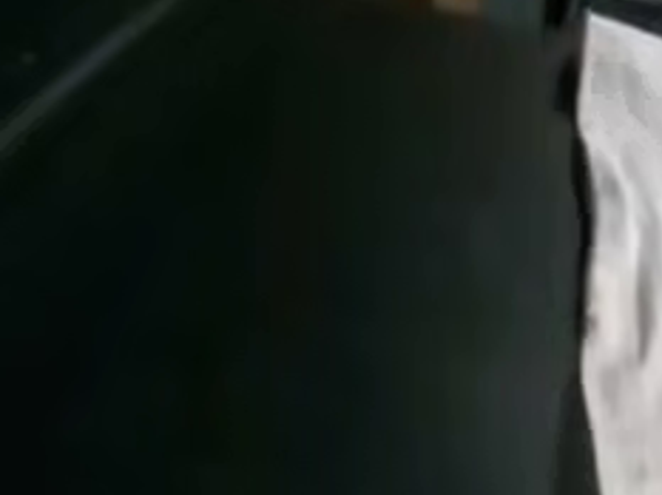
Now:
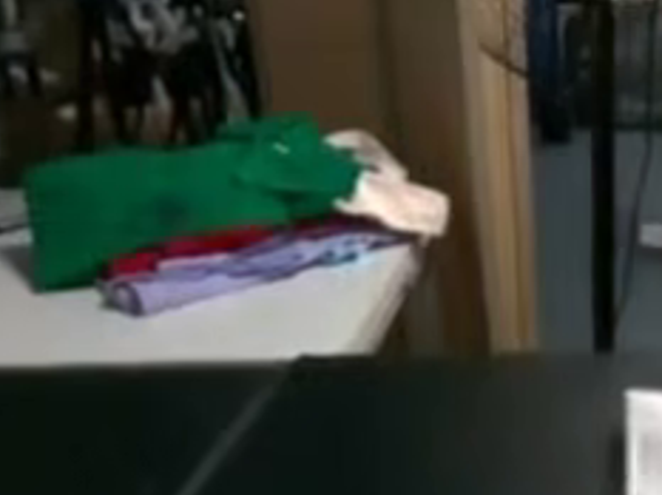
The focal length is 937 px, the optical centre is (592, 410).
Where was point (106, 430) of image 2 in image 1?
out of view
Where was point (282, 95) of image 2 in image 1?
out of view
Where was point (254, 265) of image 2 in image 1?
out of view
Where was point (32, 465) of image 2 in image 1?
out of view
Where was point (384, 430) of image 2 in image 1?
[319, 55]
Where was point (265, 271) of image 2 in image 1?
out of view
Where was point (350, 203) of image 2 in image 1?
out of view
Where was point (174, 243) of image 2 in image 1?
out of view
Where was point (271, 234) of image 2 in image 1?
out of view
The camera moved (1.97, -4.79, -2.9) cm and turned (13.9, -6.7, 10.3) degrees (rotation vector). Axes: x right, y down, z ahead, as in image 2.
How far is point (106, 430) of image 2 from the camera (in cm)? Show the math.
In image 1: out of view, so can't triangulate
Depth by eye ≈ 53.3 cm
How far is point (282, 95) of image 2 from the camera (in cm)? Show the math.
In image 1: out of view, so can't triangulate
Depth by eye ≈ 154.4 cm
